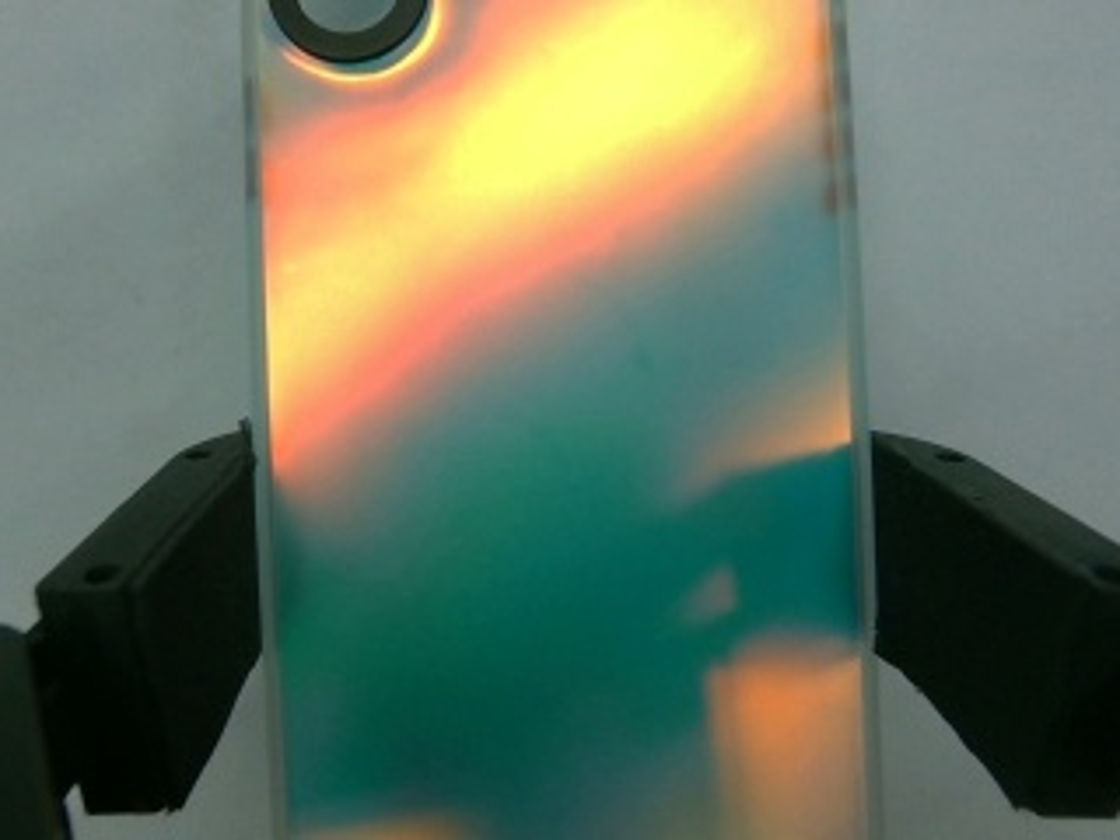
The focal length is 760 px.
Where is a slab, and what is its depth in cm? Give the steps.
Location: (554, 435)
Endpoints: (266, 425), (858, 414)
Size in the image = √((858 - 266)² + (425 - 414)²) = 592 px
Real size ≈ 6.4 cm
Depth = focal length × real size / size in the image = 760 × 6.4 / 592 = 8.2 cm
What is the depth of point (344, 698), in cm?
7.8
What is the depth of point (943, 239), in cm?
11.5
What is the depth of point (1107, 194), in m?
0.115
